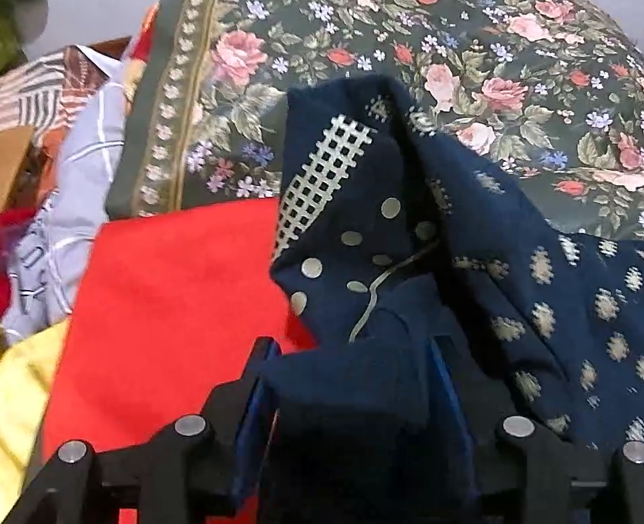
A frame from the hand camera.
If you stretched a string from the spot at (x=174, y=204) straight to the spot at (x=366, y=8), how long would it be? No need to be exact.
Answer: About 27 cm apart.
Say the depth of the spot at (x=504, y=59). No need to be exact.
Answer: Its depth is about 36 cm.
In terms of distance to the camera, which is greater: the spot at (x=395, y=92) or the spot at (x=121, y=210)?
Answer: The spot at (x=121, y=210), by depth.
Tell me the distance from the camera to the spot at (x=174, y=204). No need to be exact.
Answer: Depth: 28 cm.
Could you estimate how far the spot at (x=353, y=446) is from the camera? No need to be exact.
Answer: Roughly 10 cm.
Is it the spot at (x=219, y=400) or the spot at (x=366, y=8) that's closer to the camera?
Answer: That would be the spot at (x=219, y=400).
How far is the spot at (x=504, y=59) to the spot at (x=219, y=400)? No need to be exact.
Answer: Straight line: 42 cm.
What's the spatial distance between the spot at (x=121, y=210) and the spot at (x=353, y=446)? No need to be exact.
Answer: About 25 cm.
